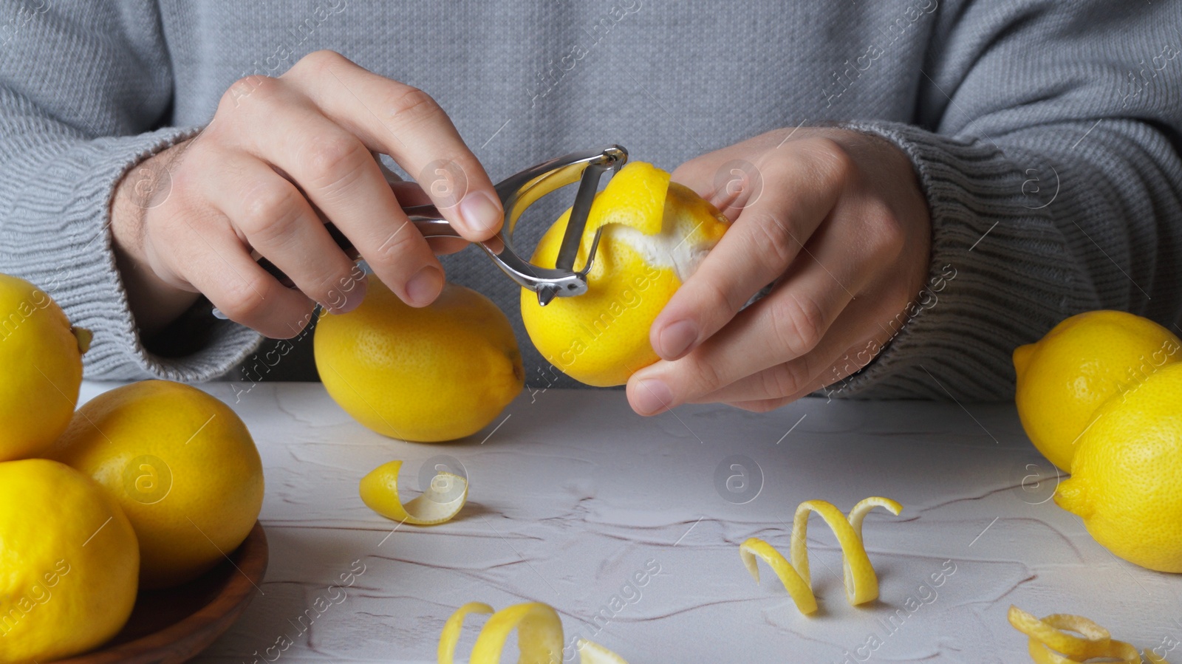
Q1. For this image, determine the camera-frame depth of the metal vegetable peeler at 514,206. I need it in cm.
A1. 39.9 cm

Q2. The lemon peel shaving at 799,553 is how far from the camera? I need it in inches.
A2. 15.3 in

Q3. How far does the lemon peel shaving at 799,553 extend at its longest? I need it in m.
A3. 0.055 m

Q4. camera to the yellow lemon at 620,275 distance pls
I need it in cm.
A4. 37.4 cm

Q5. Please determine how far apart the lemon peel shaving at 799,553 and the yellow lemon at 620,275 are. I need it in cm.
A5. 11.4 cm

